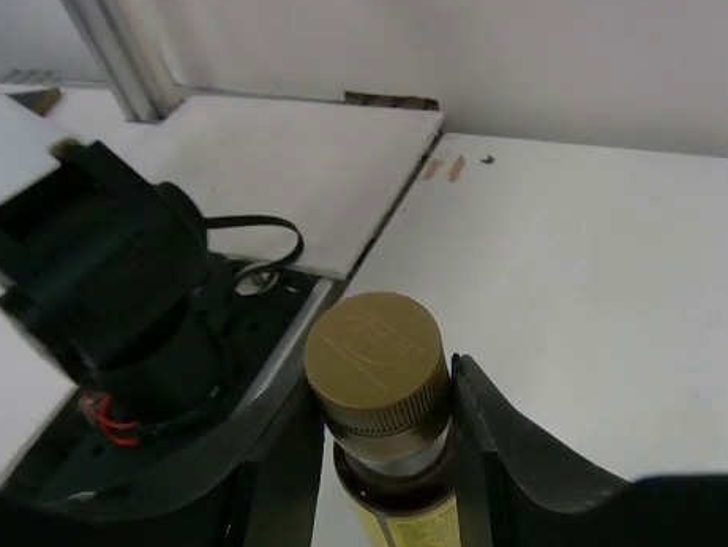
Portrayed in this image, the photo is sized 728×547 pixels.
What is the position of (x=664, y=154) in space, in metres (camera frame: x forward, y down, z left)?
(0.421, -0.083, -0.210)

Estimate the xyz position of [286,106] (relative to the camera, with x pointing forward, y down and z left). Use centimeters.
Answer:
(57.2, -15.0, 6.8)

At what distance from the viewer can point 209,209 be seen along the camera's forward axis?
0.488 metres

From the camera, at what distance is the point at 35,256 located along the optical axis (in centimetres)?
25.1

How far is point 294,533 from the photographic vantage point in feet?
0.357

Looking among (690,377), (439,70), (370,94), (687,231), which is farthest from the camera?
(370,94)

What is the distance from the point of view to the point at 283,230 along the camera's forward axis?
1.465 ft

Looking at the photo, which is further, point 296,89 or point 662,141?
point 296,89

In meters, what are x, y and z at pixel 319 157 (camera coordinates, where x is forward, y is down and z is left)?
(0.502, -0.092, 0.034)

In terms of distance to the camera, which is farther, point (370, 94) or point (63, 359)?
point (370, 94)

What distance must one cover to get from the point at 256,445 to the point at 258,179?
425mm

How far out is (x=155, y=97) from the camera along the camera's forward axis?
0.627m

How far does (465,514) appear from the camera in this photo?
0.398ft

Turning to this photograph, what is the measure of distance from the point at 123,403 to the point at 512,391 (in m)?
0.198

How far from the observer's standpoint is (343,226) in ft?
1.423

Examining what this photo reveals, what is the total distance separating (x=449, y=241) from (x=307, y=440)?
0.982 feet

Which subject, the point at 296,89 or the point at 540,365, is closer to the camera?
the point at 540,365

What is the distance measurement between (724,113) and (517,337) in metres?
0.217

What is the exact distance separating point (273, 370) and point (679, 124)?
0.318 meters

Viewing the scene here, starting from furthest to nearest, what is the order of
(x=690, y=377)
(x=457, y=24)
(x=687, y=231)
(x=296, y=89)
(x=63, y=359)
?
1. (x=296, y=89)
2. (x=457, y=24)
3. (x=687, y=231)
4. (x=690, y=377)
5. (x=63, y=359)

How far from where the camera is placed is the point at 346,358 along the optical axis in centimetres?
13.0

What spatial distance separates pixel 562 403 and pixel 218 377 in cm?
18.2

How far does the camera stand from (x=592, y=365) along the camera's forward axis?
1.032ft
